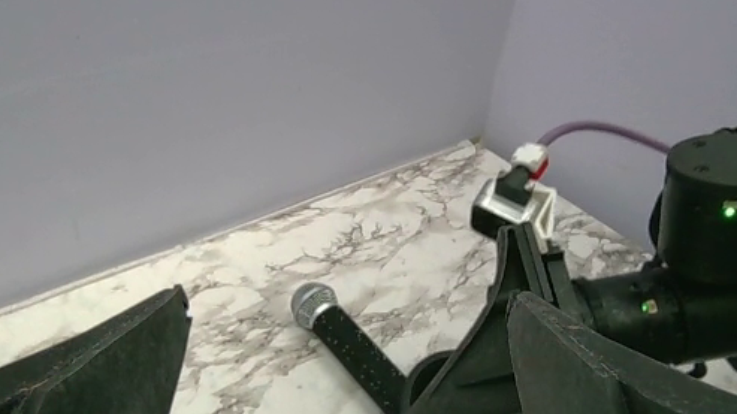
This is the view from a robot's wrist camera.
Can you tell me the distance from the gripper's fingers to the black microphone at pixel 358,354? Tell me briefly.
Answer:
Estimated at 17.4 inches.
